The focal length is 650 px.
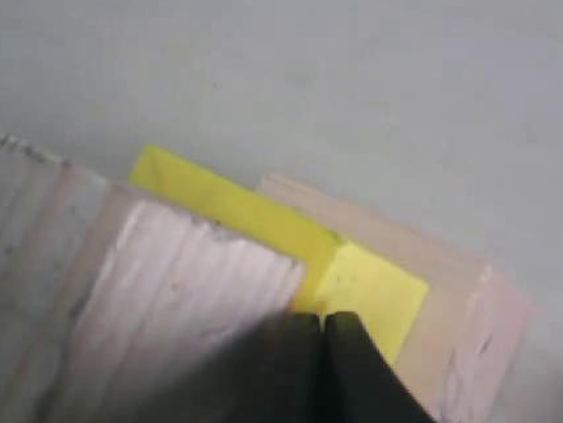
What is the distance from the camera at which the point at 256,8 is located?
338mm

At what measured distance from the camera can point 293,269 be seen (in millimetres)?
121

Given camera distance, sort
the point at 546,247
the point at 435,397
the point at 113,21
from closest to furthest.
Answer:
the point at 435,397 < the point at 546,247 < the point at 113,21

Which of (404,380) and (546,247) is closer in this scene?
(404,380)

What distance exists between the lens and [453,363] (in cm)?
17.0

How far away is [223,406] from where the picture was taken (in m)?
0.12

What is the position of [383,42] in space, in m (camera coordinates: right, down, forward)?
(0.047, -0.078, 0.293)

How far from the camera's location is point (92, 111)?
1.257ft

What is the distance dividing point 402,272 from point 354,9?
0.19 m

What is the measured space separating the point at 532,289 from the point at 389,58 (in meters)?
0.12

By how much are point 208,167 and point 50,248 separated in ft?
0.79

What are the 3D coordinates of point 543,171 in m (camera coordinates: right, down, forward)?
(0.100, -0.015, 0.242)

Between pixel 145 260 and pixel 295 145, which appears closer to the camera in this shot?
pixel 145 260

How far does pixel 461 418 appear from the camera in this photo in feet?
0.64

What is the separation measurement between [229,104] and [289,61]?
0.127 feet

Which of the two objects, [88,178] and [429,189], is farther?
[429,189]

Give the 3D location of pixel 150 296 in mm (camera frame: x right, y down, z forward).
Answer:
(-18, 12, 93)

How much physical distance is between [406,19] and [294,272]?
20.3cm

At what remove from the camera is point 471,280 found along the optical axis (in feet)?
0.56

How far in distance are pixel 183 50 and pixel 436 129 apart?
0.16 m

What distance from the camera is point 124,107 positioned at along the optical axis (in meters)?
0.37

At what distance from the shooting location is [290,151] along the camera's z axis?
30.4cm

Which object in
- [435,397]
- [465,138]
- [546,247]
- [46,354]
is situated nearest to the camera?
[46,354]
